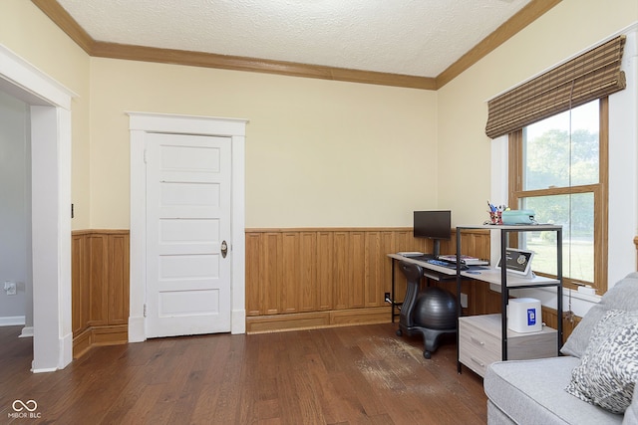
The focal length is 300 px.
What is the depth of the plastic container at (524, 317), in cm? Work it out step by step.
Edges: (524, 297), (524, 333)
True span ≈ 24.6 cm
Span in the image = 333 - 297 = 36 px
Depth = focal length · true span / span in the image = 300 · 24.6 / 36 = 205.0 cm
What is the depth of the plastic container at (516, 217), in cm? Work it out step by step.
Edges: (501, 218), (534, 217)
True span ≈ 23.5 cm
Span in the image = √((534 - 501)² + (218 - 217)²) = 33 px
Depth = focal length · true span / span in the image = 300 · 23.5 / 33 = 213.6 cm
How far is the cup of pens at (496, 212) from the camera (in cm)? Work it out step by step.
Edges: (489, 201), (491, 224)
True span ≈ 17.3 cm
Span in the image = √((491 - 489)² + (224 - 201)²) = 23 px
Depth = focal length · true span / span in the image = 300 · 17.3 / 23 = 225.7 cm
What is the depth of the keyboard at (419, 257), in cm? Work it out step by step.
Edges: (407, 256), (435, 258)
True span ≈ 29.4 cm
Span in the image = √((435 - 407)² + (258 - 256)²) = 28 px
Depth = focal length · true span / span in the image = 300 · 29.4 / 28 = 315.0 cm
